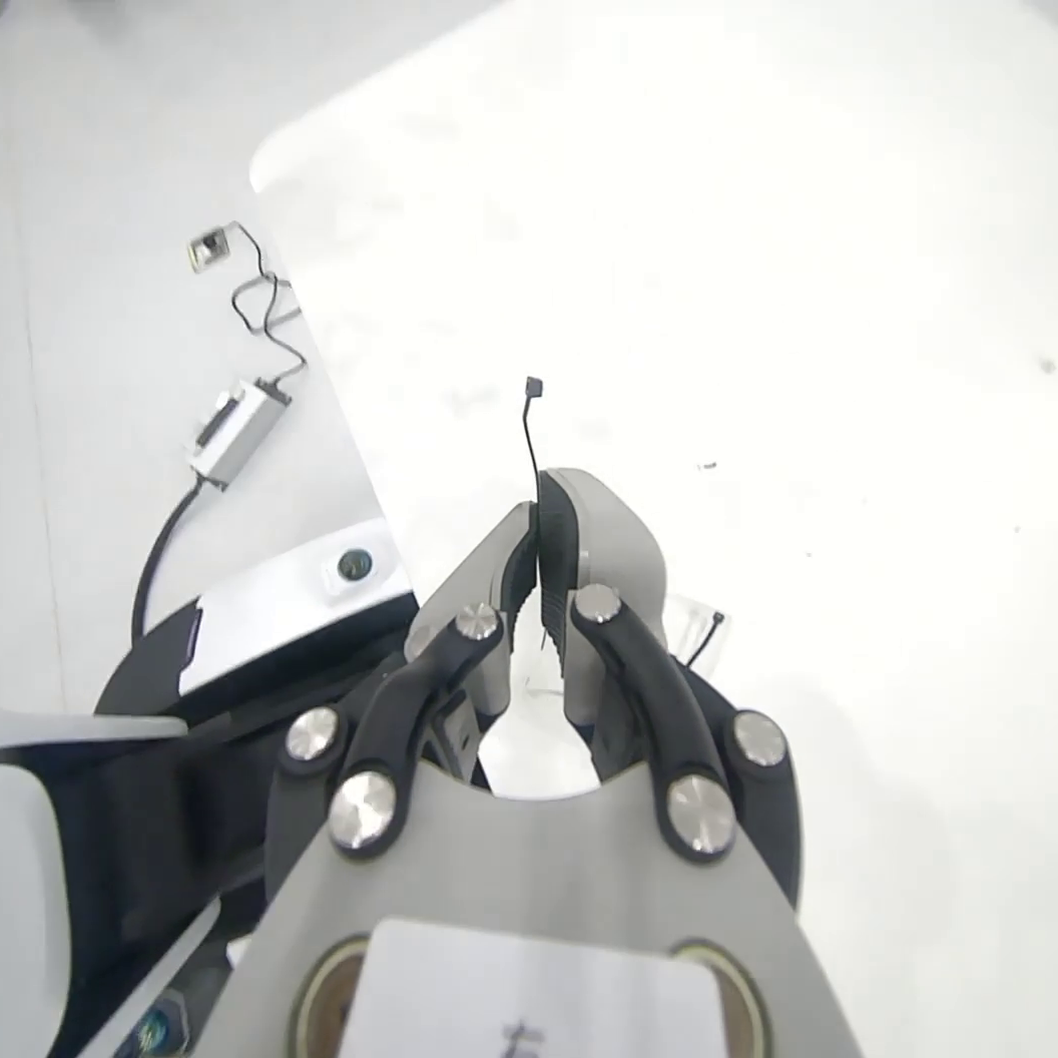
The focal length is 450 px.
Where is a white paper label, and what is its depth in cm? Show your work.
Position in the image: (435, 990)
Endpoints: (358, 988), (716, 988)
Size in pixels = 716 - 358 = 358 px
Physical size ≈ 3.5 cm
Distance = focal length × physical size / size in pixels = 450 × 3.5 / 358 = 4.4 cm
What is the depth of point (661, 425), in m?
0.30
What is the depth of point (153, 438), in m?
1.20
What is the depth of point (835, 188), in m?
0.32
